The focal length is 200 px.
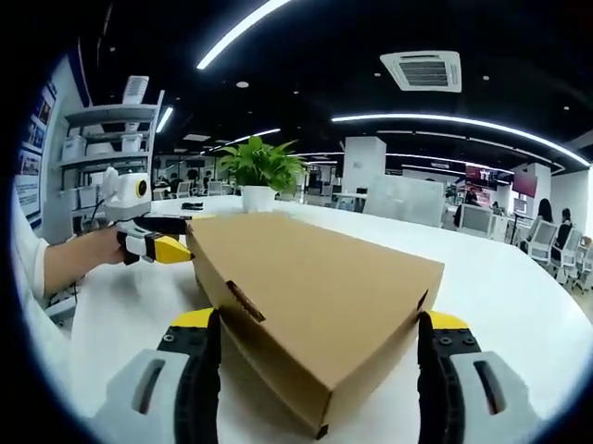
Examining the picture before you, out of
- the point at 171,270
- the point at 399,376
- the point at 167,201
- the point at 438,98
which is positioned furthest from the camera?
the point at 438,98

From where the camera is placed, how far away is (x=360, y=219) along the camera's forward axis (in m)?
0.873

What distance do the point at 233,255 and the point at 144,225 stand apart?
214mm

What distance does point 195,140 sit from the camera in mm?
4818

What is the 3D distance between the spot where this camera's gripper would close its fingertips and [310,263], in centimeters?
3.2

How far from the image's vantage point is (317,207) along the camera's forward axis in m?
1.184

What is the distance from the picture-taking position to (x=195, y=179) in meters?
4.959

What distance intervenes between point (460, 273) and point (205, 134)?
633.7 centimetres

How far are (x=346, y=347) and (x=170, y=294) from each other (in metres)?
0.260

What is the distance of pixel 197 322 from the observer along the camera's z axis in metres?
0.081

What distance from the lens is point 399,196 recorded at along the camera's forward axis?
1.028m

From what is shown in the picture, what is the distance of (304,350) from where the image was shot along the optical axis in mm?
61

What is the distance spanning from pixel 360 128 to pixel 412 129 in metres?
1.351

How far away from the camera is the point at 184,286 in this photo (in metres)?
0.238

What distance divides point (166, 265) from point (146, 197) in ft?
0.446

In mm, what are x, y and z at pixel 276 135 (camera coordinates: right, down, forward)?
(-969, -2528, 5012)

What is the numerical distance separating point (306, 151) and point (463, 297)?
18.066 feet

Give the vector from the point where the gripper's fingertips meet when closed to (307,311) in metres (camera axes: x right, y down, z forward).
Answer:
(-0.013, -0.015, -0.043)

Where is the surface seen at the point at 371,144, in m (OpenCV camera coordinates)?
(1.710, -2.300, 5.043)

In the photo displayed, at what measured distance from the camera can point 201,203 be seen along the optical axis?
1.049 meters

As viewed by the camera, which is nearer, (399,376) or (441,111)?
(399,376)

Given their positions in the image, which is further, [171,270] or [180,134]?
[180,134]

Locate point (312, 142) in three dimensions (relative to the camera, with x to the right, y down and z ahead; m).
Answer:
(0.047, -2.350, 5.212)

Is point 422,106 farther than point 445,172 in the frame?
No

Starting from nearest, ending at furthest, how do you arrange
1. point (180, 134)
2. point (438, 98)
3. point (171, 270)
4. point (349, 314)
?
1. point (349, 314)
2. point (171, 270)
3. point (438, 98)
4. point (180, 134)

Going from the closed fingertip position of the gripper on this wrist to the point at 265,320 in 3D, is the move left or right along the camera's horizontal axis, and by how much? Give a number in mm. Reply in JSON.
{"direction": "left", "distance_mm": 31}

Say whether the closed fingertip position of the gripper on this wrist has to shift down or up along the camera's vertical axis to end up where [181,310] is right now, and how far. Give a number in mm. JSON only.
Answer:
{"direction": "down", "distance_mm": 50}
